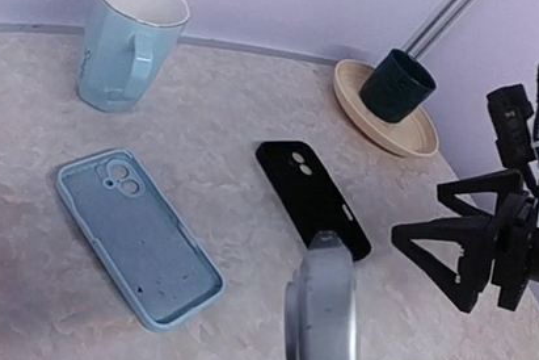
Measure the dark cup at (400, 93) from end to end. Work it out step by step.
True size ≈ 8.4 cm
Endpoints: (375, 69), (416, 107)
Size in pixels = sqrt((416 - 375)^2 + (107 - 69)^2) = 56 px
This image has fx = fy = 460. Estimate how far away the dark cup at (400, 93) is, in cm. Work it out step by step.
Depth = focal length * true size / size in pixels = 460 * 8.4 / 56 = 69.0 cm
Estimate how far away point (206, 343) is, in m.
0.324
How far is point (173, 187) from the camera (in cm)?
38.9
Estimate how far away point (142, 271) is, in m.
0.321
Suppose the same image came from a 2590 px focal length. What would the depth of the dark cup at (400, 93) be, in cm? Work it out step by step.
Depth = focal length * true size / size in pixels = 2590 * 8.4 / 56 = 388.5 cm
